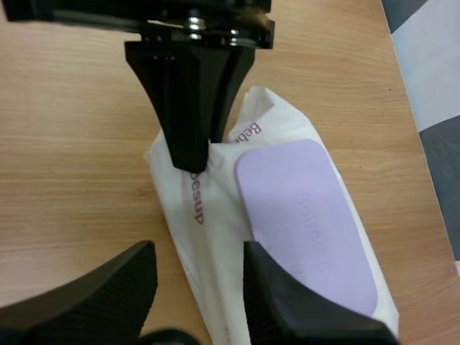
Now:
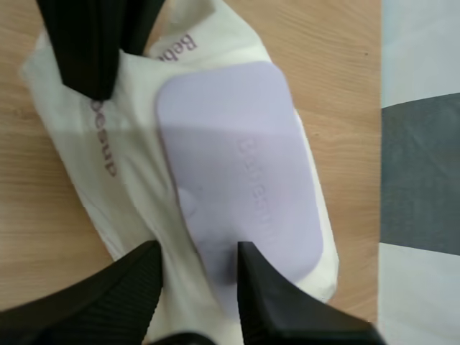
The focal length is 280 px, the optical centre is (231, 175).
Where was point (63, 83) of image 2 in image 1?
[173, 165]
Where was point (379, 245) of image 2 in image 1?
[456, 263]
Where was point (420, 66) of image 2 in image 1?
[445, 88]
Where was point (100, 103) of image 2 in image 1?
[197, 174]
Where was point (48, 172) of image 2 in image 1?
[158, 232]
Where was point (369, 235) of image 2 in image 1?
[441, 254]
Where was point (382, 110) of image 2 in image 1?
[420, 133]
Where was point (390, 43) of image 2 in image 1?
[410, 75]
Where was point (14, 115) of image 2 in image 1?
[134, 194]
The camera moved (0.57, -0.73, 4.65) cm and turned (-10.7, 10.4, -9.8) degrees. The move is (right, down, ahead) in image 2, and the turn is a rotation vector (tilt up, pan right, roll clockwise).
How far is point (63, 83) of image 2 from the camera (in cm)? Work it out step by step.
In image 1: (173, 165)
Lens distortion: small
Without the rotation = (173, 165) rotated by (10.7, -10.4, 9.8) degrees = (122, 94)
Disparity in x = 122 − 63 = 59 px
Pixels from centre = 122 − 231 = -109 px
Depth = (focal length × move right − pixels from centre × move ahead) / disparity = (280 × 0.57 − (-109) × 4.65) / 59 = (159.6 − (-506.85)) / 59 = 666.45 / 59 = 11.3 cm
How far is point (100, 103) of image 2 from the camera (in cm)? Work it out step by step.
In image 1: (197, 174)
Lens distortion: small
Without the rotation = (197, 174) rotated by (10.7, -10.4, 9.8) degrees = (148, 109)
Disparity in x = 148 − 100 = 48 px
Pixels from centre = 148 − 231 = -83 px
Depth = (focal length × move right − pixels from centre × move ahead) / disparity = (280 × 0.57 − (-83) × 4.65) / 48 = (159.6 − (-385.95)) / 48 = 545.55 / 48 = 11.4 cm
